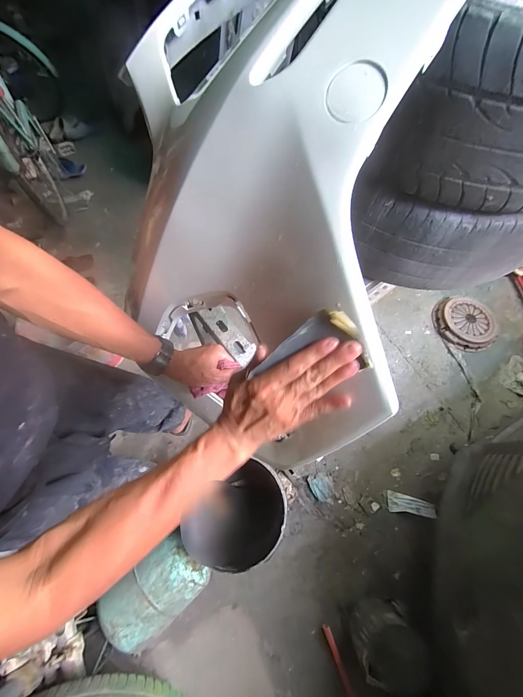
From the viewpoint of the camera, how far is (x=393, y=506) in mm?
1074

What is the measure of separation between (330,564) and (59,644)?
819 millimetres

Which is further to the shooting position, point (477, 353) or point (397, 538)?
point (477, 353)

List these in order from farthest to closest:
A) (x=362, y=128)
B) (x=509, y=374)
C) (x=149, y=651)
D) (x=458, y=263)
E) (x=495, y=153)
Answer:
(x=509, y=374) > (x=149, y=651) > (x=458, y=263) > (x=495, y=153) > (x=362, y=128)

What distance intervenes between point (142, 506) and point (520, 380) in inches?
63.02

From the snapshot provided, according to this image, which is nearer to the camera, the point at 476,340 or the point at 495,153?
the point at 495,153

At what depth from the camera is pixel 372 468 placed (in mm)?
1154

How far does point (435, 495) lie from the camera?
42.14 inches

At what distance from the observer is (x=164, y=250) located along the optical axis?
433 millimetres

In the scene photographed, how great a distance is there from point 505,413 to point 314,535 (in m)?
0.947

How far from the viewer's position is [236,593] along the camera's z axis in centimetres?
99.9

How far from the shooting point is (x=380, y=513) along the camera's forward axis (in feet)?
3.516

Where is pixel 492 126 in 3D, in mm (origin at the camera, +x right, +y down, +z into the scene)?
(241, -231, 296)

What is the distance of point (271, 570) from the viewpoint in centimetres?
102.7

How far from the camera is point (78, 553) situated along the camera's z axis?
0.257m

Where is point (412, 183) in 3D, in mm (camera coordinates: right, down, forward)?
(207, -226, 388)

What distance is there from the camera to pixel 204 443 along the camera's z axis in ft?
1.049

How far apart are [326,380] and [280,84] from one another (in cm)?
28.1

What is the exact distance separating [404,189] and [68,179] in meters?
2.389

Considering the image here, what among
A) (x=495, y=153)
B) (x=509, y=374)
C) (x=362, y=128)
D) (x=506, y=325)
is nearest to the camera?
(x=362, y=128)

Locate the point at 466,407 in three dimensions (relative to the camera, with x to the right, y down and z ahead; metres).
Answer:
(0.881, 0.254, 1.218)

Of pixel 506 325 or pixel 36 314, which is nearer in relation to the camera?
pixel 36 314

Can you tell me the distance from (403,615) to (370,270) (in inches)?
42.51
